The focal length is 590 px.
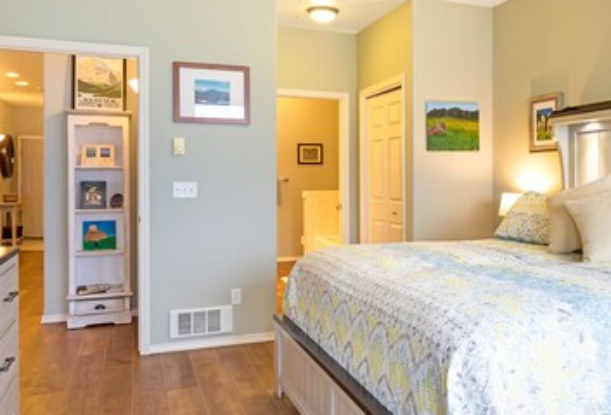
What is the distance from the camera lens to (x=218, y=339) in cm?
425

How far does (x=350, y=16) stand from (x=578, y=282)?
3683 mm

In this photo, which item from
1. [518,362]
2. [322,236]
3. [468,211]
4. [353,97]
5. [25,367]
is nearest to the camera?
[518,362]

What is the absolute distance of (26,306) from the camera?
5.75 metres

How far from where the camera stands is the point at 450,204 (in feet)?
15.1

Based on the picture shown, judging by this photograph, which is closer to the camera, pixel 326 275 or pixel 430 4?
pixel 326 275

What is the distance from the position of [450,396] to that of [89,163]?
13.9ft

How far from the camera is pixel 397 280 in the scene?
213 centimetres

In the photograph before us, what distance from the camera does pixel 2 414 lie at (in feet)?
7.98

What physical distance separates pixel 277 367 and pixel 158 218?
1.47 metres

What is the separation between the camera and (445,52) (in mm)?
4548

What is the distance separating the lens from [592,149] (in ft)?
11.4

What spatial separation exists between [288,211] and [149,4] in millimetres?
4626

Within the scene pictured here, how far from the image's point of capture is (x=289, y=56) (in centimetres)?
543

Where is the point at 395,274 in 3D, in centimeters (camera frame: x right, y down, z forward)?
(35, 26, 226)

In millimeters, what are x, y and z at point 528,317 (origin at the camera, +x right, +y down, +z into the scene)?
(609, 300, 1541)

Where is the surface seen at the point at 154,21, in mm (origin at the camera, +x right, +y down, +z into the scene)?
(-977, -1238, 4060)

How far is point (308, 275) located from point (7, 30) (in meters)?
2.51

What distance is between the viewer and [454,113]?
15.0 feet

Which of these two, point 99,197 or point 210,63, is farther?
point 99,197

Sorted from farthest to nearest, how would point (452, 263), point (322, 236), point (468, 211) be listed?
point (322, 236), point (468, 211), point (452, 263)

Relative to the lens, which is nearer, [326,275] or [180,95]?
[326,275]

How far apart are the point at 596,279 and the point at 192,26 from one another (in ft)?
10.4
